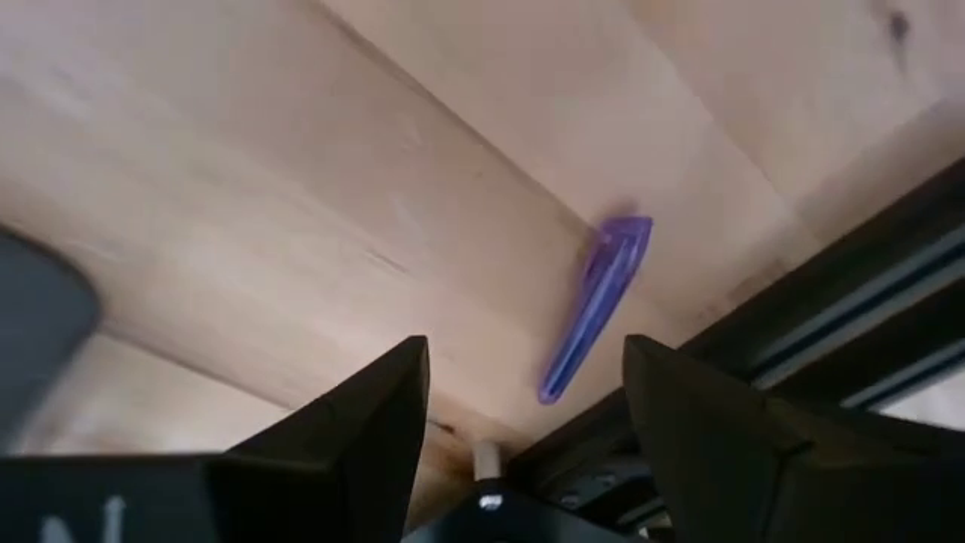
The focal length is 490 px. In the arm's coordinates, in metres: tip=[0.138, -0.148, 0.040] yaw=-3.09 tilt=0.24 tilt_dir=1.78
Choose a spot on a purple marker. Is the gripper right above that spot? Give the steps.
Purple marker: pixel (597, 308)
Where the gripper would land: (512, 241)
Offset right in the image ≈ 0.031 m
Offset up in the image ≈ -0.028 m
Image right, in the arm's axes = (cos(yaw), sin(yaw)) = (cos(-3.09), sin(-3.09)) = (-0.999, -0.052)
Image up, in the arm's axes = (-sin(yaw), cos(yaw)) = (0.052, -0.999)
Move = offset right × image right + offset up × image up = 0.031 × (-0.999, -0.052) + (-0.028) × (0.052, -0.999) = (-0.032, 0.026) m
Goal = tip + move = (0.138, -0.148) + (-0.032, 0.026) = (0.106, -0.122) m
Distance to move = √((-0.032)² + 0.026²) = 0.041 m
Lined up (within 0.02 m)? 0.041 ≥ 0.02, so no
